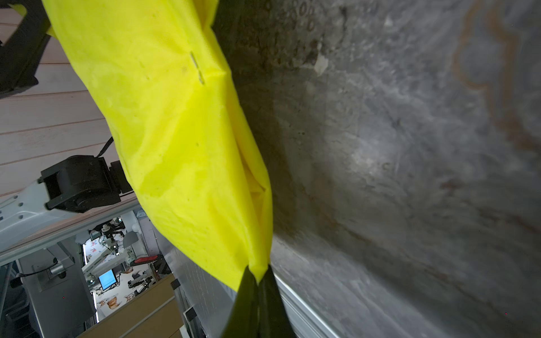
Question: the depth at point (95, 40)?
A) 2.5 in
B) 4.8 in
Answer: B)

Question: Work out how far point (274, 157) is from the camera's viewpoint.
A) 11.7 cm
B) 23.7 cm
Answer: A)

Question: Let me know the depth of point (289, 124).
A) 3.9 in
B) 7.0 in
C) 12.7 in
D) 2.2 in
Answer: A)

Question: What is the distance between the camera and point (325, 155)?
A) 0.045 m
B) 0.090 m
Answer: B)

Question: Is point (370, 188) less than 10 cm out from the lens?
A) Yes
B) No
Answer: A)

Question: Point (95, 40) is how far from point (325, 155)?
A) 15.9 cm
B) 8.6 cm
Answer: A)

